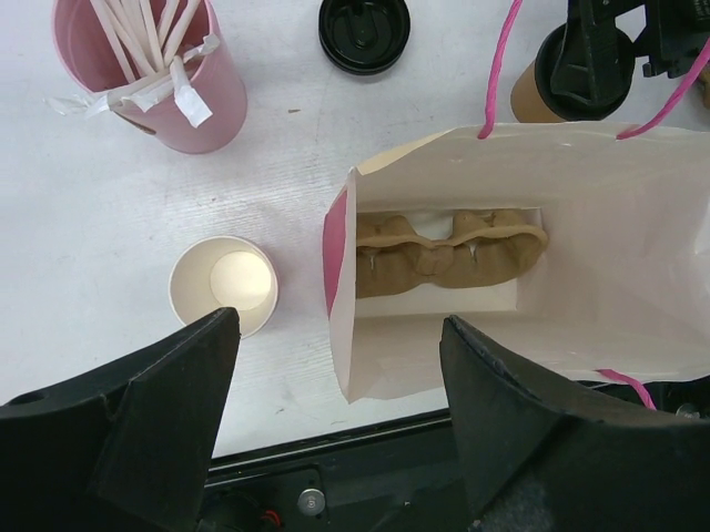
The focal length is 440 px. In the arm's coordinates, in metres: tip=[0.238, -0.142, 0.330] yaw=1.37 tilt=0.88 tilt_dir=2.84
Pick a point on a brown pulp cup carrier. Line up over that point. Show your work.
Brown pulp cup carrier: at (449, 249)
Where the gripper would land: (318, 282)
Error right in the picture: about 0.121 m
Error up in the picture: about 0.034 m
Picture right, in the arm's axes = (cos(yaw), sin(yaw)) = (cos(1.37), sin(1.37)) = (0.199, 0.980)
Picture up, in the arm's axes = (-sin(yaw), cos(yaw)) = (-0.980, 0.199)
Move = error right * picture right + error up * picture up = 0.121 * (0.199, 0.980) + 0.034 * (-0.980, 0.199) = (-0.009, 0.125) m
New position = tip + move = (0.238, -0.142) + (-0.009, 0.125) = (0.229, -0.017) m
Distance to move = sqrt((-0.009)^2 + 0.125^2) = 0.125 m
Already lined up (within 0.02 m)? 0.125 >= 0.02, so no
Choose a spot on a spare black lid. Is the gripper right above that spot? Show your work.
Spare black lid: at (365, 33)
Where the gripper would land: (318, 282)
Error right in the picture: about 0.046 m
Error up in the picture: about 0.251 m
Picture right, in the arm's axes = (cos(yaw), sin(yaw)) = (cos(1.37), sin(1.37)) = (0.199, 0.980)
Picture up, in the arm's axes = (-sin(yaw), cos(yaw)) = (-0.980, 0.199)
Move = error right * picture right + error up * picture up = 0.046 * (0.199, 0.980) + 0.251 * (-0.980, 0.199) = (-0.237, 0.095) m
New position = tip + move = (0.238, -0.142) + (-0.237, 0.095) = (0.001, -0.047) m
Distance to move = sqrt((-0.237)^2 + 0.095^2) = 0.255 m
Lined up (within 0.02 m)? 0.255 >= 0.02, so no
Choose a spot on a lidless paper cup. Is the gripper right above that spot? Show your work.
Lidless paper cup: at (223, 286)
Where the gripper would land: (318, 282)
Error right in the picture: about -0.095 m
Error up in the picture: about -0.003 m
Picture right, in the arm's axes = (cos(yaw), sin(yaw)) = (cos(1.37), sin(1.37)) = (0.199, 0.980)
Picture up, in the arm's axes = (-sin(yaw), cos(yaw)) = (-0.980, 0.199)
Move = error right * picture right + error up * picture up = -0.095 * (0.199, 0.980) + (-0.003) * (-0.980, 0.199) = (-0.016, -0.094) m
New position = tip + move = (0.238, -0.142) + (-0.016, -0.094) = (0.222, -0.236) m
Distance to move = sqrt((-0.016)^2 + (-0.094)^2) = 0.095 m
Lined up (within 0.02 m)? 0.095 >= 0.02, so no
